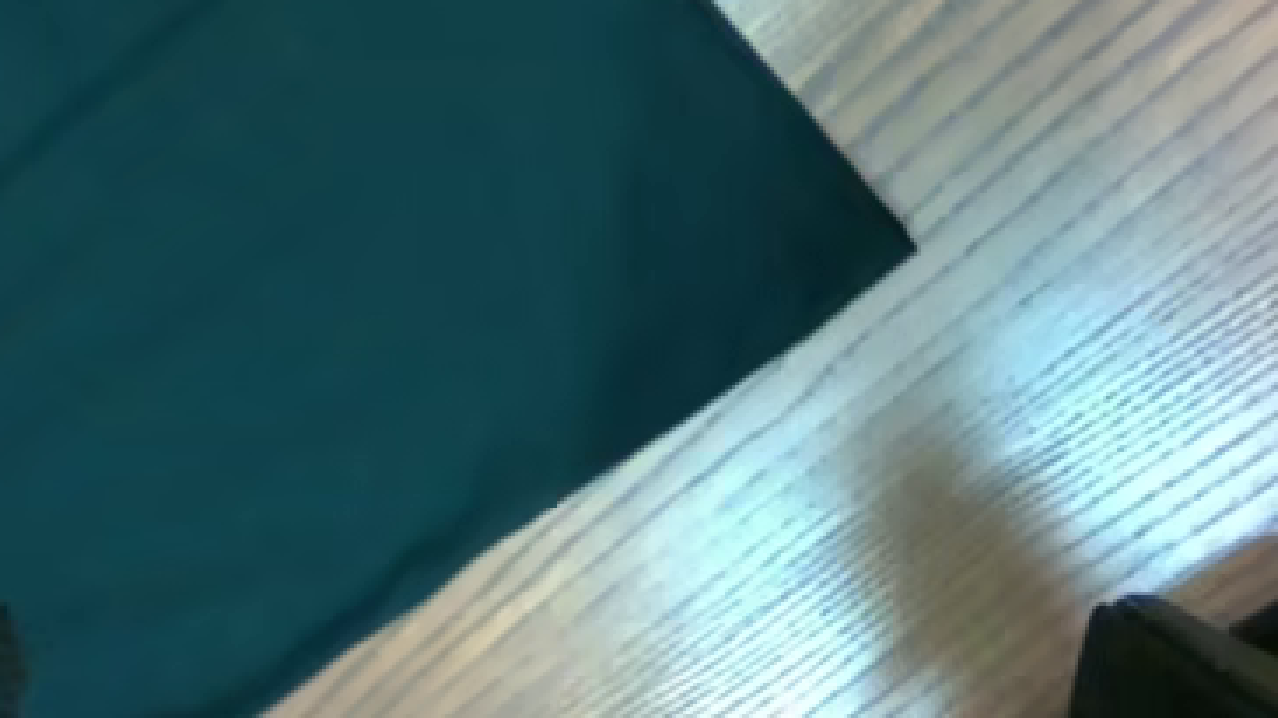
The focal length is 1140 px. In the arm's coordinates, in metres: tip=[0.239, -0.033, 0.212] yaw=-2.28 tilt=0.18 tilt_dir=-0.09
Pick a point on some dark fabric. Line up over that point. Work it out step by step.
Dark fabric: pixel (131, 183)
Where the gripper would land: (637, 134)
Offset right in the picture ≈ -0.148 m
Offset up in the picture ≈ -0.019 m
Picture right, in the arm's axes = (cos(yaw), sin(yaw)) = (cos(-2.28), sin(-2.28)) = (-0.651, -0.759)
Picture up, in the arm's axes = (-sin(yaw), cos(yaw)) = (0.759, -0.651)
Move = offset right × picture right + offset up × picture up = -0.148 × (-0.651, -0.759) + (-0.019) × (0.759, -0.651) = (0.082, 0.125) m
New position = tip + move = (0.239, -0.033) + (0.082, 0.125) = (0.321, 0.092) m
Distance to move = √(0.082² + 0.125²) = 0.149 m
Lined up before moving (within 0.02 m)? 0.149 ≥ 0.02, so no
